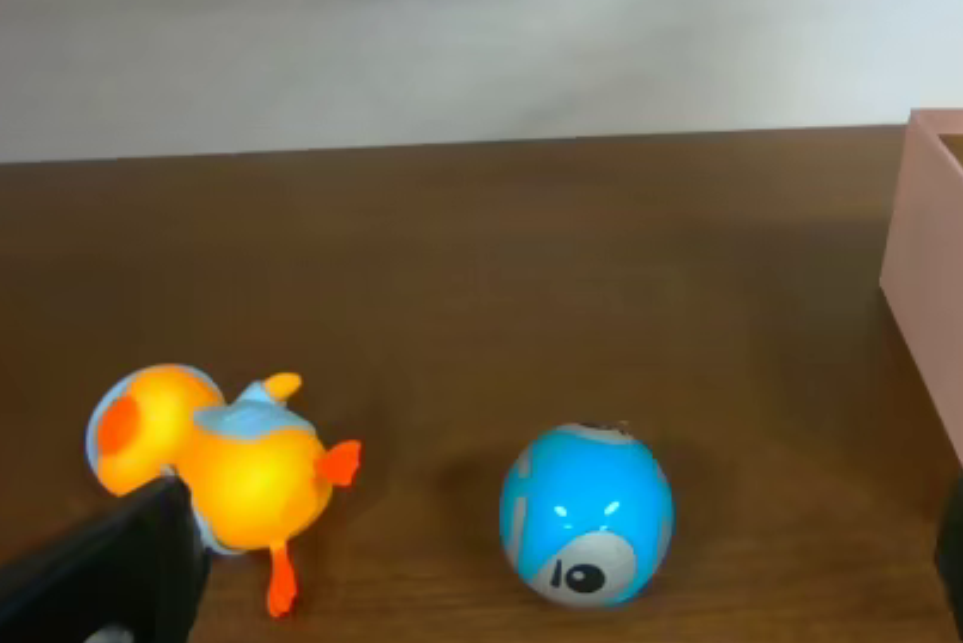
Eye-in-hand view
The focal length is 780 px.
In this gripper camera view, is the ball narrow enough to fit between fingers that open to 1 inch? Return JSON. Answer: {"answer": false}
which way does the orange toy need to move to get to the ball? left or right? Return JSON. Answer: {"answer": "right"}
